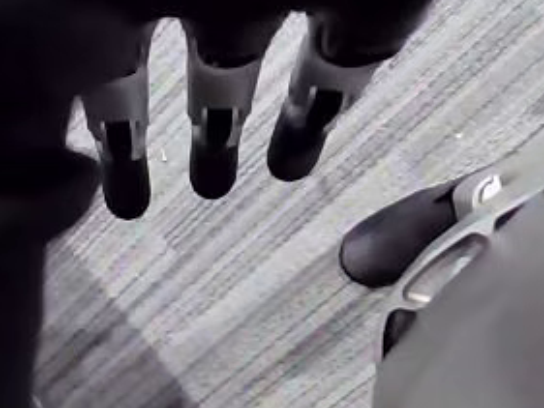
> From the camera's point of view, is pixel (93, 381) more than 140 cm away? Yes or no?
no
> From the camera's point of view, is pixel (297, 350) more than 30 cm away? Yes or no?
yes
> From the camera's point of view, is pixel (368, 298) more than 30 cm away? Yes or no?
yes
> From the camera's point of view, is pixel (322, 387) more than 100 cm away? Yes or no?
no
> From the camera's point of view, is pixel (459, 308) more than 10 cm away? Yes or no?
yes
